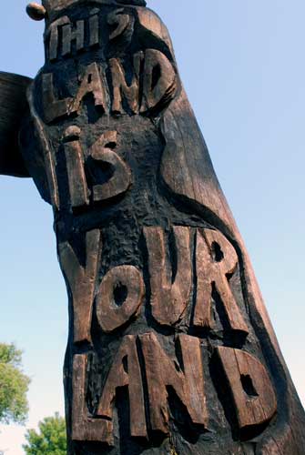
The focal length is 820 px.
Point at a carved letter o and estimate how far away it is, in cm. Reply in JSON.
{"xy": [128, 295], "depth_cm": 160.8}
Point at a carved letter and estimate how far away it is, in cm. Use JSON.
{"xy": [81, 282], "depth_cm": 167.1}
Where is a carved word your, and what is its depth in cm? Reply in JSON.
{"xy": [159, 278], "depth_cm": 160.8}
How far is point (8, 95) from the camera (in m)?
2.041
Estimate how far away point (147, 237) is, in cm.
166.1
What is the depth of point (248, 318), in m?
1.597
